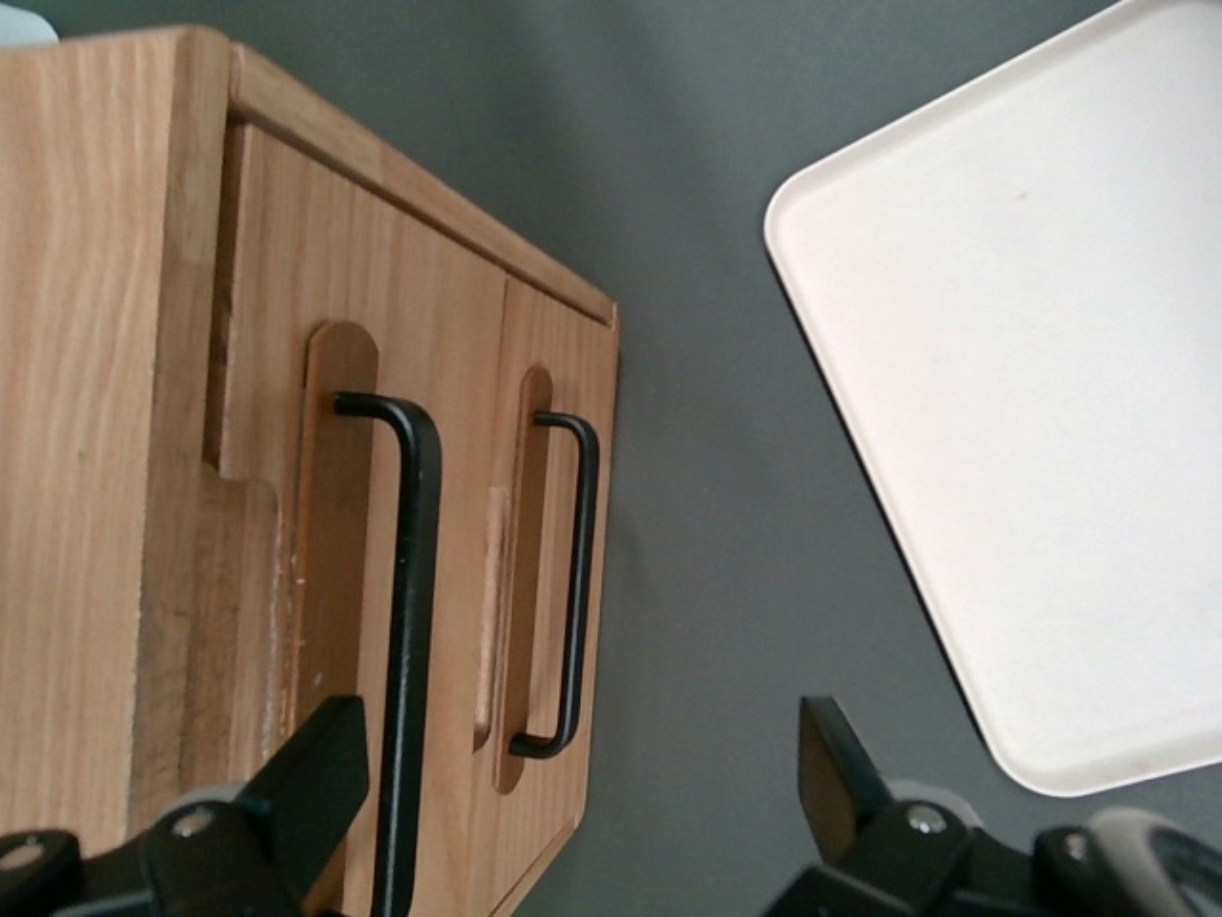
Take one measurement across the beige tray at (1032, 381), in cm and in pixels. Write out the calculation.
Real span ≈ 39.0 cm
Edges: (992, 69), (992, 757)
Apparent span = 757 - 69 = 688 px
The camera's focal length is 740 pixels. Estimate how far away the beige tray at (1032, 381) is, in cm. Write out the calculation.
Depth = focal length · real span / apparent span = 740 · 39.0 / 688 = 41.9 cm
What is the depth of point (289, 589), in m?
0.210
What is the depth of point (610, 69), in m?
0.488
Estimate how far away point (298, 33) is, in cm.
56.5
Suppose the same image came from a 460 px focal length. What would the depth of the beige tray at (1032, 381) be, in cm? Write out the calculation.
Depth = focal length · real span / apparent span = 460 · 39.0 / 688 = 26.1 cm
